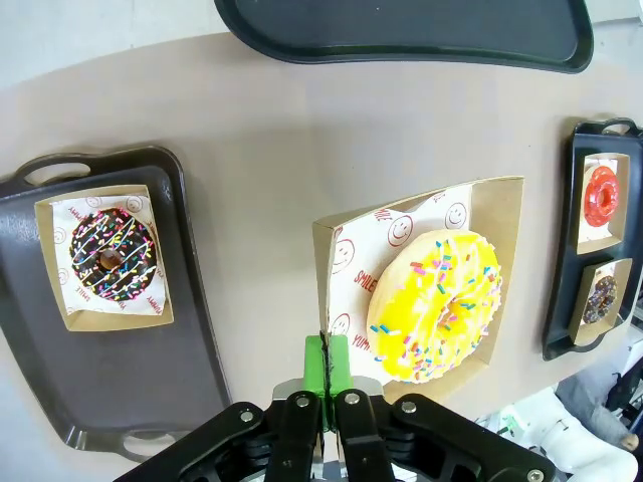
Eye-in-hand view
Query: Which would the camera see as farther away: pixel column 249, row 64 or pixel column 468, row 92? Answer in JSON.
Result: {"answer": "pixel column 468, row 92"}
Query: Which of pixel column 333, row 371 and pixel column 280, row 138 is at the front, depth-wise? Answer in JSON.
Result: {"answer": "pixel column 333, row 371"}
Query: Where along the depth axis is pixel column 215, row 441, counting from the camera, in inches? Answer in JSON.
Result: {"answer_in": 3.4}
